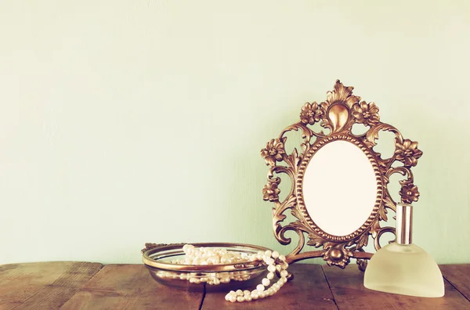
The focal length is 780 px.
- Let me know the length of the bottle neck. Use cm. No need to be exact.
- 5 centimetres
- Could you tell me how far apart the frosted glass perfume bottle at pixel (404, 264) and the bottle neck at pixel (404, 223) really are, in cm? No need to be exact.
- 5 centimetres
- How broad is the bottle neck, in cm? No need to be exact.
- 2 centimetres
